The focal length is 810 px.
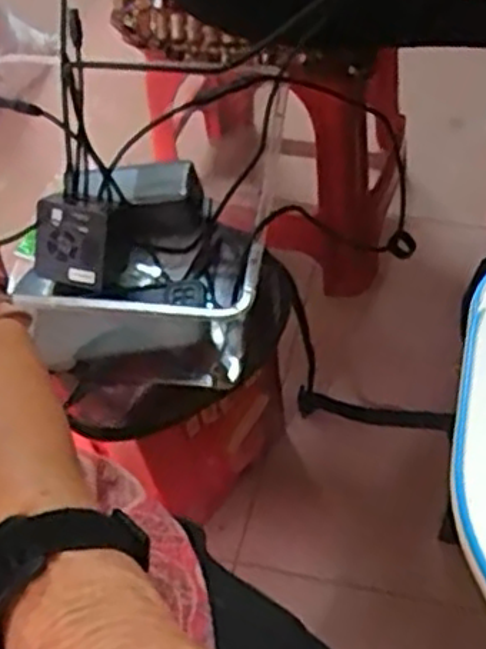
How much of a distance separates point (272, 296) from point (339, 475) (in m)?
0.307

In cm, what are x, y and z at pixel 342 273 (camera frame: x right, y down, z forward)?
(14.4, -7.3, 115.9)

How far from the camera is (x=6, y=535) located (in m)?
0.290

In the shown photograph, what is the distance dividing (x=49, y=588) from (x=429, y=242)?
1.124 meters

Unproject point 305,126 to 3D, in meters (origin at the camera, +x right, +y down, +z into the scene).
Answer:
(0.103, -0.327, 1.329)

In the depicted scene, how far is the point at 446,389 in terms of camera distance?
1.411m

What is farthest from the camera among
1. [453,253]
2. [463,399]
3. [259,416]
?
[453,253]

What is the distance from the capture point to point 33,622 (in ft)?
0.890

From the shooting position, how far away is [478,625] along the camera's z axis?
90.5cm

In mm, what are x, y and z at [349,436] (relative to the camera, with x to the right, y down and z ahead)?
(143, 150, 1076)

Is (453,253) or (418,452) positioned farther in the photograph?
(453,253)

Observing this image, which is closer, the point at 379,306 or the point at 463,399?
the point at 463,399

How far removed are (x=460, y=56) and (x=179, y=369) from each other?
0.943 metres

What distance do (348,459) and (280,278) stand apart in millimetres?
314

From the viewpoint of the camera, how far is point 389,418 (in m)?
1.086

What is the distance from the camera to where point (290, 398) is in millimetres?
1097

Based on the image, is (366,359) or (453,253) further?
(366,359)

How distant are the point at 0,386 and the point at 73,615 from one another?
0.117 m

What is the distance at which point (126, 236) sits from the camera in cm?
82.9

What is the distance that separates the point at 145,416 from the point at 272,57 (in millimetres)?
435

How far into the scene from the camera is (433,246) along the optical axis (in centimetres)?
131.0

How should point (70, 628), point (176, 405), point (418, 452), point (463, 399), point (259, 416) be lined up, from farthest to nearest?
point (418, 452)
point (259, 416)
point (176, 405)
point (463, 399)
point (70, 628)

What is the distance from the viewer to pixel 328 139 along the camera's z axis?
1.088 metres
